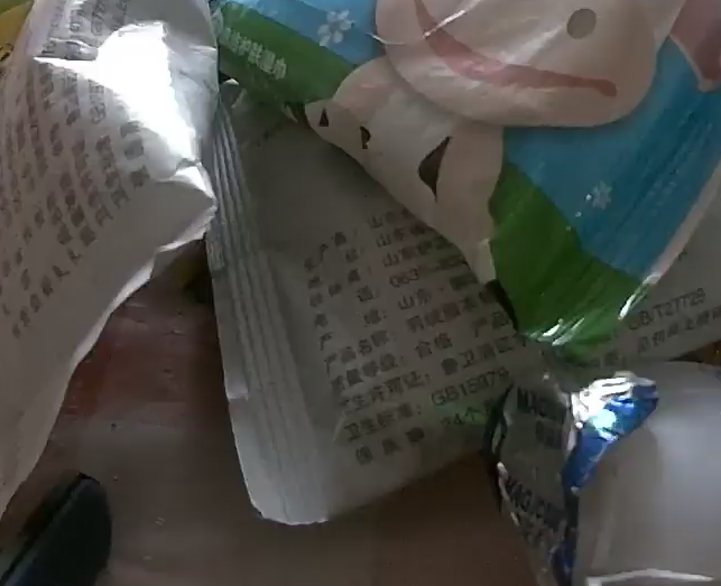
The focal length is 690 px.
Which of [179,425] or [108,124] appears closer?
[108,124]

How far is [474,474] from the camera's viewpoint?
4.58 inches

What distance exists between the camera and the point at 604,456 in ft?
0.218

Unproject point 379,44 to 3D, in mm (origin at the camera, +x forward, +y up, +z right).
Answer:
(97, 37, 3)

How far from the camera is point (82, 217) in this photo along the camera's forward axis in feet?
0.262

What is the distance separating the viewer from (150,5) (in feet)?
0.359

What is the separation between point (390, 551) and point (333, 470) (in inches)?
0.94

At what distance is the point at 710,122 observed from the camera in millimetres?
79

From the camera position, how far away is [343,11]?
10.4 cm

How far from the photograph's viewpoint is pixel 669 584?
0.199 feet

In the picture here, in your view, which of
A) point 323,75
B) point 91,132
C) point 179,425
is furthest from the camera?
point 179,425

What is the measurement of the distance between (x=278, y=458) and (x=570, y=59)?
0.068m

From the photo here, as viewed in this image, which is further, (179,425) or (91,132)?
(179,425)

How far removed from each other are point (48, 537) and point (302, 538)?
0.139ft

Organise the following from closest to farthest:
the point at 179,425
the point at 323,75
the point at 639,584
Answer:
1. the point at 639,584
2. the point at 323,75
3. the point at 179,425

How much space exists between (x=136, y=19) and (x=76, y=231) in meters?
0.046

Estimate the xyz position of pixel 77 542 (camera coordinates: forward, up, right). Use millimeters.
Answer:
(95, -39, -44)

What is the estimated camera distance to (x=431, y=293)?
100mm

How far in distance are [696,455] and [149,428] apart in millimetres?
95

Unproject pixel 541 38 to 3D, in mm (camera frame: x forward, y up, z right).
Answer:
(85, 34, 24)

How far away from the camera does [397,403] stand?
96 millimetres

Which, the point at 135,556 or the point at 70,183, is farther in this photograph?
the point at 135,556

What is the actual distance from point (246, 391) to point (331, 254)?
0.98 inches
